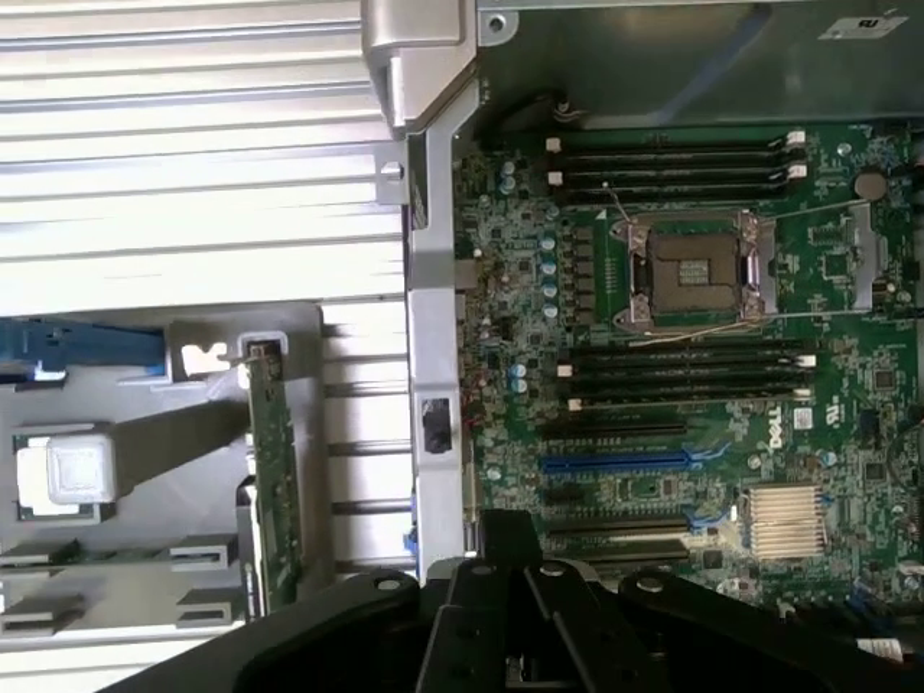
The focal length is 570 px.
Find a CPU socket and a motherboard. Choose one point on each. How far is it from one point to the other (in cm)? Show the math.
CPU socket: at (698, 263), depth ~ 35.2 cm
Motherboard: at (687, 314), depth ~ 35.2 cm
Gap across the image ~ 3.2 cm
Depth gap = 35.2 - 35.2 = 0.0 cm
Distance = sqrt(gap across the image**2 + depth gap**2) = sqrt(3.2**2 + 0.0**2) = 3.2 cm
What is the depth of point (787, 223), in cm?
35.2
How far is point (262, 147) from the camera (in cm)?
37.5
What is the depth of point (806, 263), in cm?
35.3
